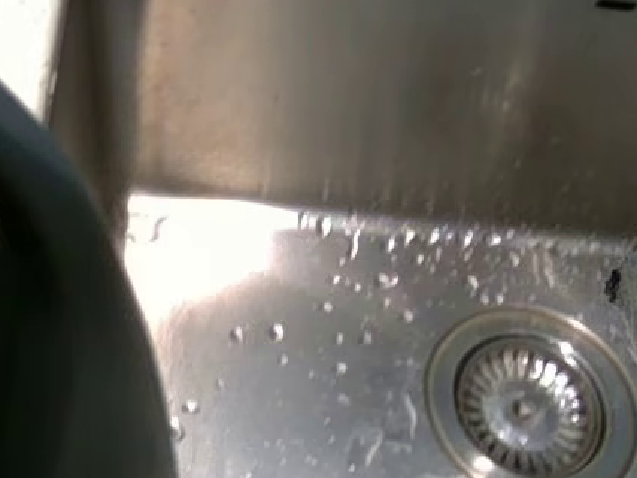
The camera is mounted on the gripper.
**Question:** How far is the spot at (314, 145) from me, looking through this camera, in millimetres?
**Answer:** 516 millimetres.

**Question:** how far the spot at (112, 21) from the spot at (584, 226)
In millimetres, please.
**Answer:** 302 millimetres.

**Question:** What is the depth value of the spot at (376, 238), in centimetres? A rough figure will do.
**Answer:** 57 centimetres.

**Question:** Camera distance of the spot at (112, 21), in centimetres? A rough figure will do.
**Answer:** 42 centimetres.

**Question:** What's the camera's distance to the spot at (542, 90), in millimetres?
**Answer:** 495 millimetres.

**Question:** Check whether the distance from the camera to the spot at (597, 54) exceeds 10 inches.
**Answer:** Yes.

